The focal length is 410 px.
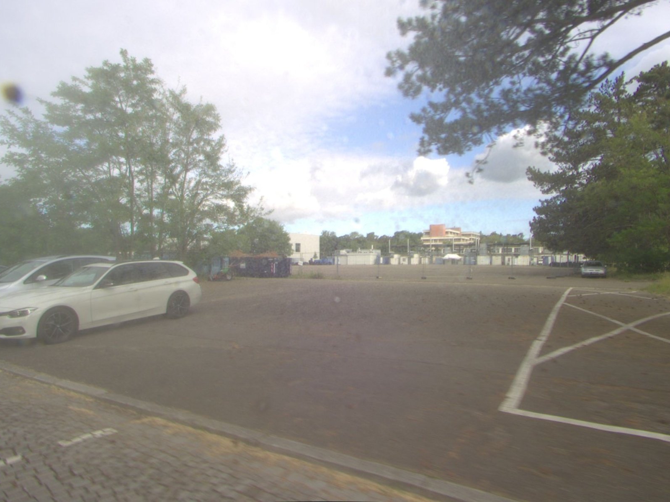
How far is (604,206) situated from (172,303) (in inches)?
1593

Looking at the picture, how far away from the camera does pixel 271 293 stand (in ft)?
50.8

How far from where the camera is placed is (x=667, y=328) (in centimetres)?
801

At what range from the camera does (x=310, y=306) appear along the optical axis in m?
11.7

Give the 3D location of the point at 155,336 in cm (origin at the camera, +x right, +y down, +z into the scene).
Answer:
(-350, 162, 789)

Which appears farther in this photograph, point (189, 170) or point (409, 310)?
point (189, 170)

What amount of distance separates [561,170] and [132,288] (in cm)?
4447

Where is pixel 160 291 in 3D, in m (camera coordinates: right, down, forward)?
(-4.10, 0.92, 9.50)

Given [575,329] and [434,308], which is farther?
[434,308]

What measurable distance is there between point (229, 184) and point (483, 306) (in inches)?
590

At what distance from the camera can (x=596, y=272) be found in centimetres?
3455

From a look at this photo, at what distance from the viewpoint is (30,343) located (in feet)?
24.5

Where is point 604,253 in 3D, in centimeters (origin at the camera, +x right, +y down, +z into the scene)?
(2958, 26, 4619)

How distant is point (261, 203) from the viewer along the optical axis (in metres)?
23.6

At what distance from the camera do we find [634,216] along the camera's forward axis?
120 ft

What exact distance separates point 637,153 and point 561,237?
9.50m

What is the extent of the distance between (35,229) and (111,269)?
1282 cm

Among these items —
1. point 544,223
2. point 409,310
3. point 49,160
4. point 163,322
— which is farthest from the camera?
point 544,223

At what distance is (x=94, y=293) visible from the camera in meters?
8.17

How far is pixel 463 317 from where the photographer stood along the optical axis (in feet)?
31.3

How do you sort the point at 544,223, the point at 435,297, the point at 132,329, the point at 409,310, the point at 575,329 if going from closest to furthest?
the point at 575,329 < the point at 132,329 < the point at 409,310 < the point at 435,297 < the point at 544,223

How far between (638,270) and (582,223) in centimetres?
822

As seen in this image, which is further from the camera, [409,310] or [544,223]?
[544,223]
